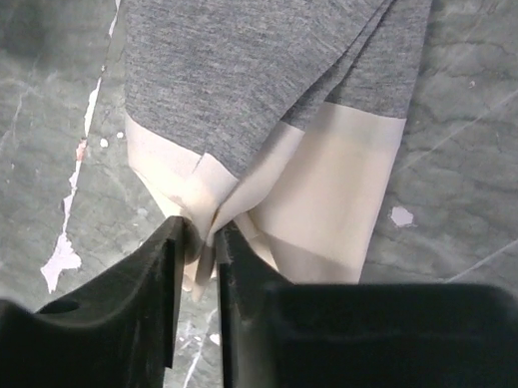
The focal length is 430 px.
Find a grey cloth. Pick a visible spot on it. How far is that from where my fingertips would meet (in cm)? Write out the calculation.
Where the fingertips would meet: at (200, 227), depth ≈ 14.9 cm
Grey cloth: at (278, 20), depth ≈ 12.2 cm
Forward = object depth - fingertip depth = 12.2 - 14.9 = -2.7 cm
Right of the fingertips ≈ 2.3 cm
Down from the fingertips ≈ -6.2 cm
Straight-line distance = sqrt(forward^2 + right^2 + down^2) = sqrt((-2.7)^2 + 2.3^2 + (-6.2)^2) = 7.1 cm
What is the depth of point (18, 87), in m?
0.176
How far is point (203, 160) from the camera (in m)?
0.132
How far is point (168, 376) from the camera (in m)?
0.206
